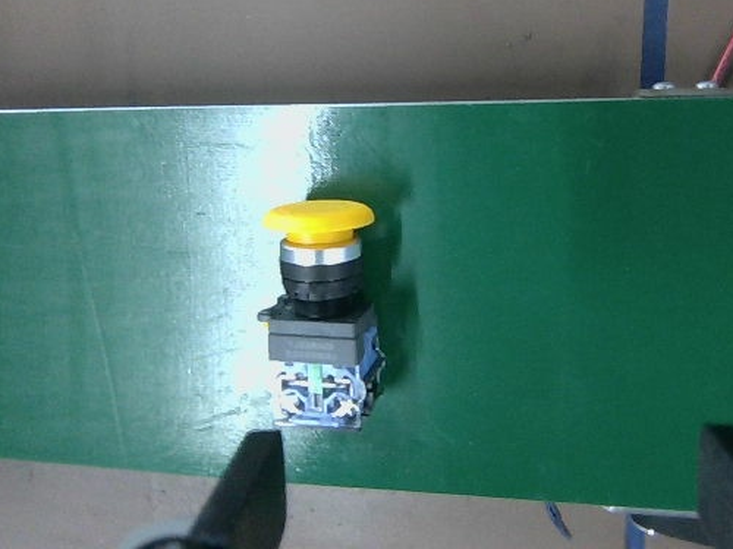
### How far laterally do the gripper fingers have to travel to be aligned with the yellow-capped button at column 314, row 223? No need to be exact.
6 cm to the left

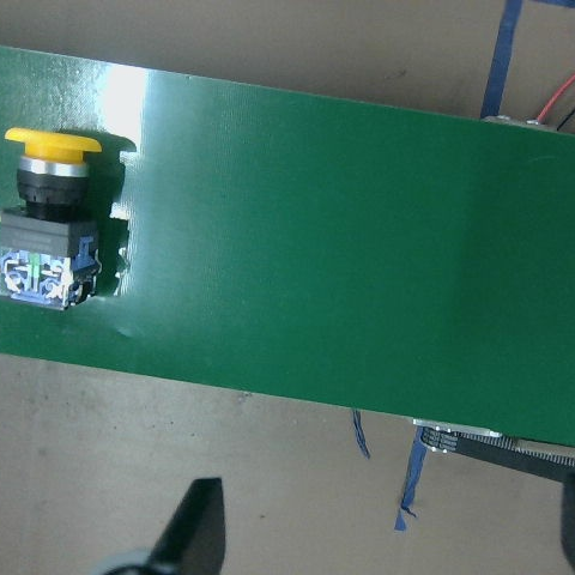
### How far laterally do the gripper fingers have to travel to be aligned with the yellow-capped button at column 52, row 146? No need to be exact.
15 cm to the left

